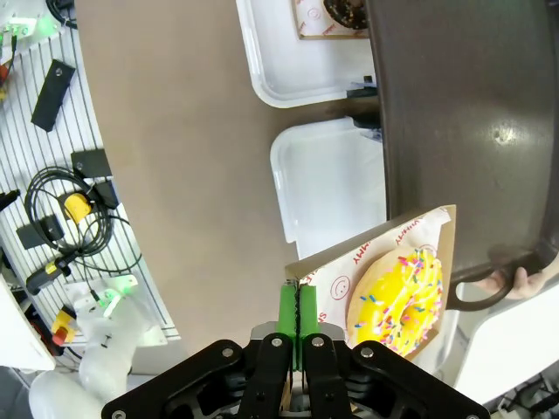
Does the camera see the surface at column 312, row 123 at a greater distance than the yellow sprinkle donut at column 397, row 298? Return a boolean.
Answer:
true
